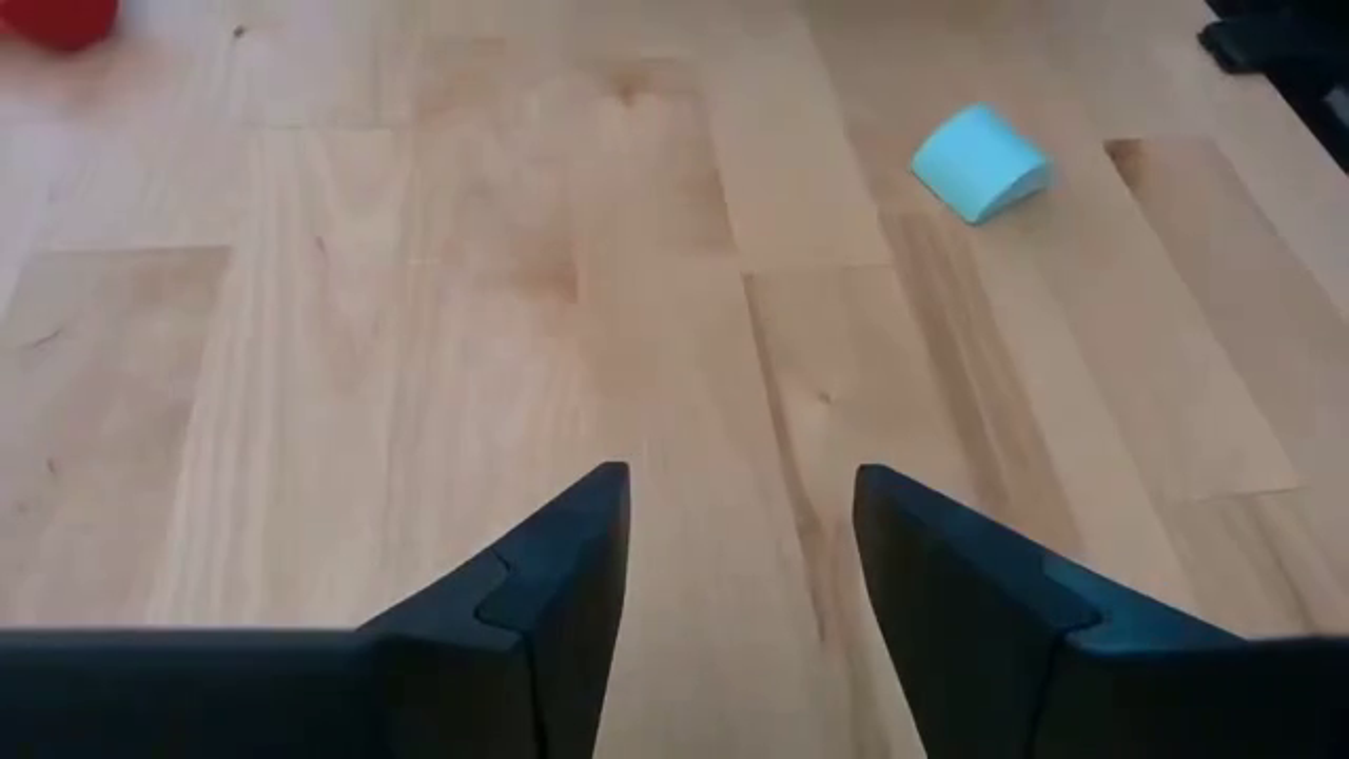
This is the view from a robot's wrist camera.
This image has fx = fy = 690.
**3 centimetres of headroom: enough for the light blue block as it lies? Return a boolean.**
true

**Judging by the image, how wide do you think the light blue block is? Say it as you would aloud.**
three centimetres

